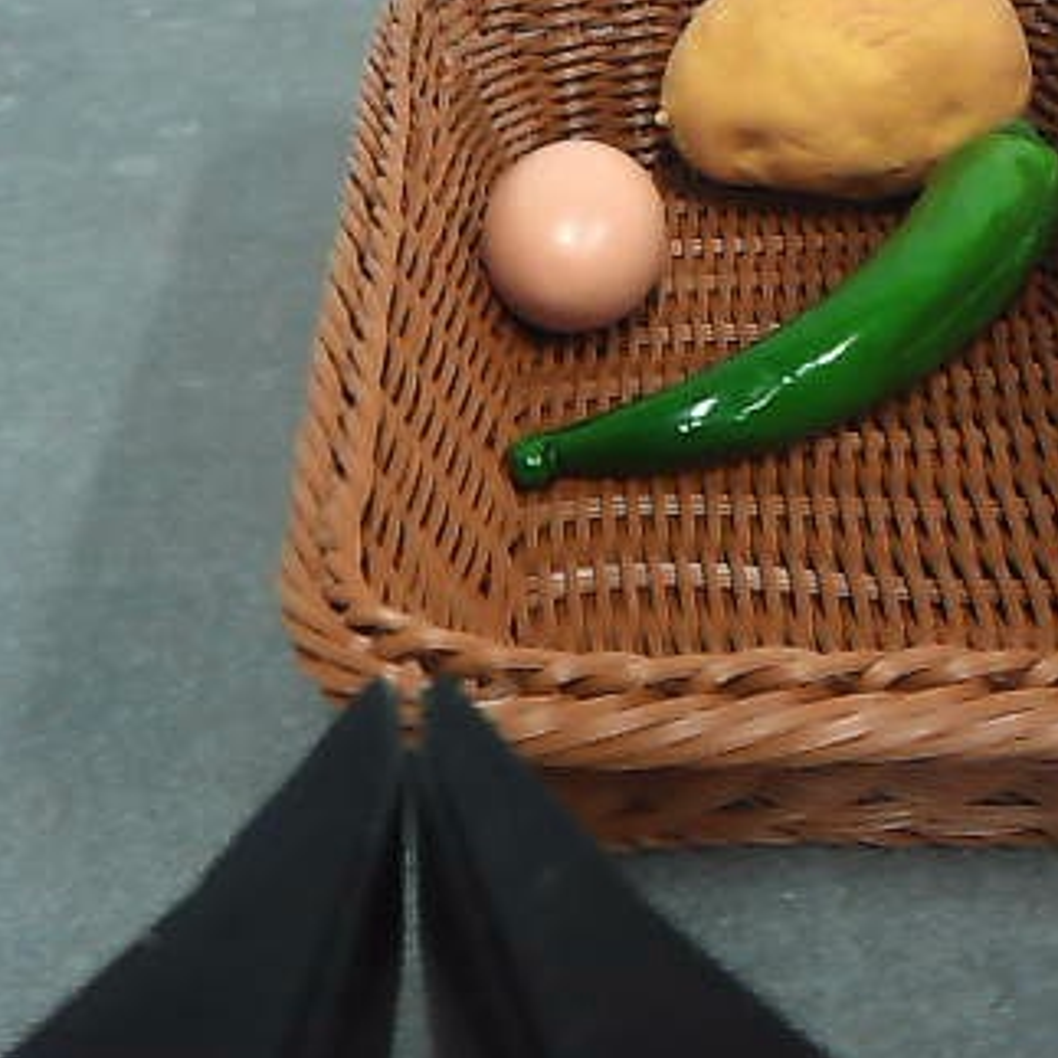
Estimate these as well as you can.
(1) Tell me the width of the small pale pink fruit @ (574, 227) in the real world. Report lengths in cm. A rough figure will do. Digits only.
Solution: 4
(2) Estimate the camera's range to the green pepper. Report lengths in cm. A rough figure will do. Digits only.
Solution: 31
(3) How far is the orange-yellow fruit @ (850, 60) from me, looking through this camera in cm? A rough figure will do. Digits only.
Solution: 36
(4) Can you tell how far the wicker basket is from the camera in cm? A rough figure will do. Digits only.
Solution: 19
